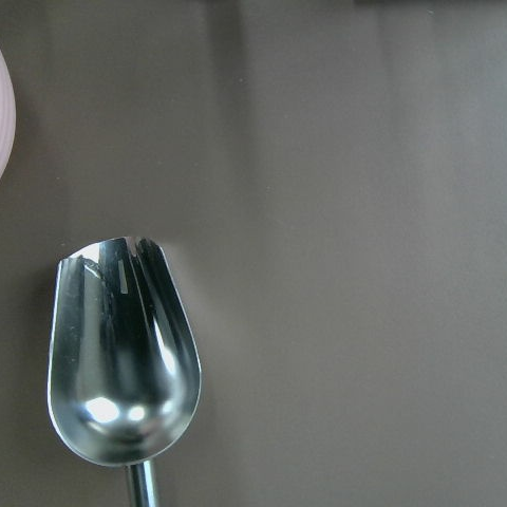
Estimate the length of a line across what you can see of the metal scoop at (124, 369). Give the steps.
Physical size ≈ 14.5 cm
Edge pixels: (124, 238), (124, 465)
Apparent size = 465 − 238 = 227 px
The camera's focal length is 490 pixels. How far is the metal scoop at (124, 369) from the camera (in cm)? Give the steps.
Distance = focal length × physical size / apparent size = 490 × 14.5 / 227 = 31.3 cm
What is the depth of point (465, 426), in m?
0.360
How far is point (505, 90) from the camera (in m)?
0.358
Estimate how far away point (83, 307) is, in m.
0.320
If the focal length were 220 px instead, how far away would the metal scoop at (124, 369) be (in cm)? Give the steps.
Distance = focal length × physical size / apparent size = 220 × 14.5 / 227 = 14.1 cm
